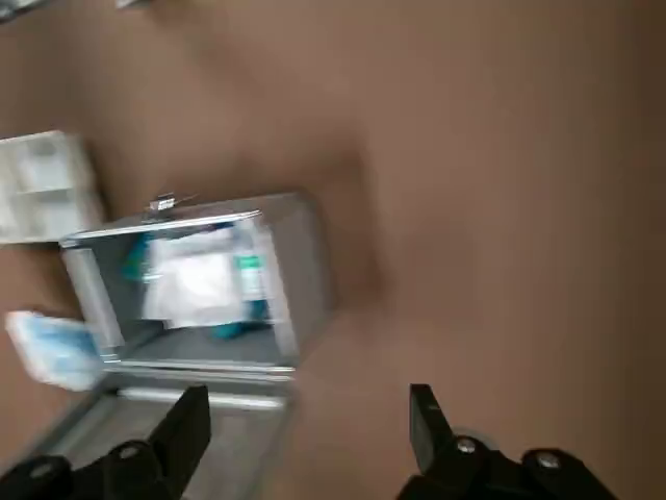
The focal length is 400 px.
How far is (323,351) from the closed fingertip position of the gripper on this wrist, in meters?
0.37

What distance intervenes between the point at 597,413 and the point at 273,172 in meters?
0.45

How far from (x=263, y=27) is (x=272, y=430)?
1.334 feet

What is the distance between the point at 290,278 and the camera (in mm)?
403

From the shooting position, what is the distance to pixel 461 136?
15.48 inches

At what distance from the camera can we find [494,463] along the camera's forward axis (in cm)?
9.7

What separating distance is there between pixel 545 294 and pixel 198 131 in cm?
43.1

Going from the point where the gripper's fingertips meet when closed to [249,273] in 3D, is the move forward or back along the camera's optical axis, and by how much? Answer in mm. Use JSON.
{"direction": "forward", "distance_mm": 299}

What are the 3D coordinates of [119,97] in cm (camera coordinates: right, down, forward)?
(-27.1, -19.5, 50.4)

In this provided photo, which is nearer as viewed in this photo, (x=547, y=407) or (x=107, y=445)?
(x=107, y=445)

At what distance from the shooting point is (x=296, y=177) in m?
0.46

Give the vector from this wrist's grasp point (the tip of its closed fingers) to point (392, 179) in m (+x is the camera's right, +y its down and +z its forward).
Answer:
(0.070, -0.131, 0.272)

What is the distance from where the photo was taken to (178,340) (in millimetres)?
510

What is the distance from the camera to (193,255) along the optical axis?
18.05 inches

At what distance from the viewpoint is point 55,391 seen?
0.74m

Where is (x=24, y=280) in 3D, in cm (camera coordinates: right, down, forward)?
(-52.2, 4.9, 67.3)

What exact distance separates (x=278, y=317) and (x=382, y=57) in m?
0.27

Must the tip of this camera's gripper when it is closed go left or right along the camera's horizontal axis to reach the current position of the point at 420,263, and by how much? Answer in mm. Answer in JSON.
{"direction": "right", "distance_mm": 104}

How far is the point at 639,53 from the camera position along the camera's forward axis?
13.05 inches

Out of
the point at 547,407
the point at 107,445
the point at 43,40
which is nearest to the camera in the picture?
the point at 107,445

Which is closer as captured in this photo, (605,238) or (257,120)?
(605,238)

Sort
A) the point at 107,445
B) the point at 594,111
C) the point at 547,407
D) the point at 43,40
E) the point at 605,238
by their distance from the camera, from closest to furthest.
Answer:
the point at 594,111 → the point at 605,238 → the point at 107,445 → the point at 547,407 → the point at 43,40

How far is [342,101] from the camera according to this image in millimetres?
419

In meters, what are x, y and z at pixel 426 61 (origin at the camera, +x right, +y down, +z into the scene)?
(0.088, -0.181, 0.383)

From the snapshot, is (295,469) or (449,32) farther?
(295,469)

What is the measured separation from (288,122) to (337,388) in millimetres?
340

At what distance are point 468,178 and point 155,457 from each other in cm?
37.3
